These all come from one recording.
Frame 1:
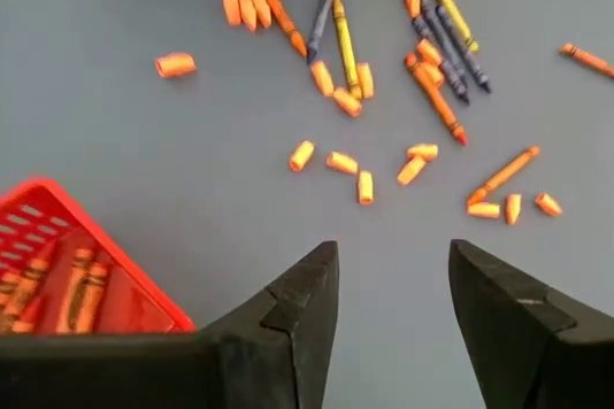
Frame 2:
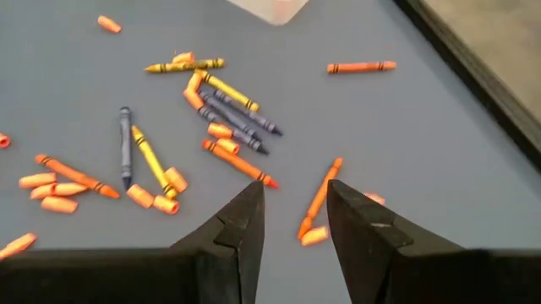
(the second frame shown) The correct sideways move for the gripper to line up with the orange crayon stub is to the left.
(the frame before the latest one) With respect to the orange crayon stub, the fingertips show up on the right side of the frame.
